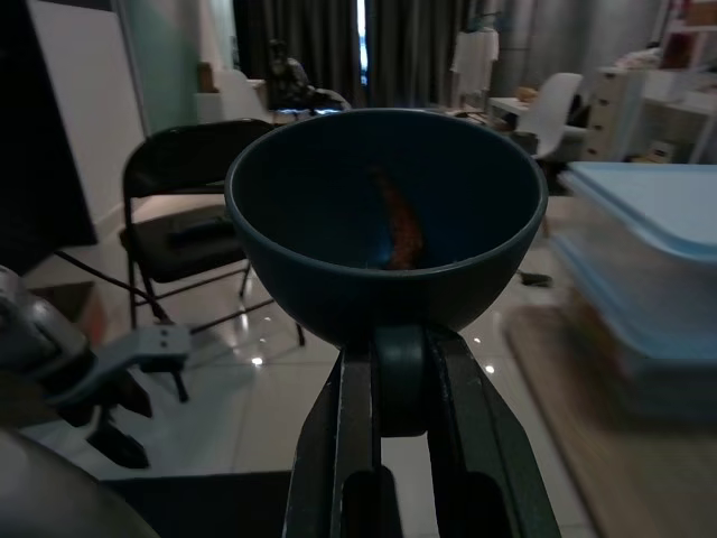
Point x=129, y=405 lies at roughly 17.9 inches from the camera.
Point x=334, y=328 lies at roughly 4.4 inches from the camera.
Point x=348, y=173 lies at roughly 6.9 inches from the camera.
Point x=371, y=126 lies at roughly 6.5 inches from the camera.
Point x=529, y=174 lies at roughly 4.9 inches from the camera.
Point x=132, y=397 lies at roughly 17.9 inches from the camera.
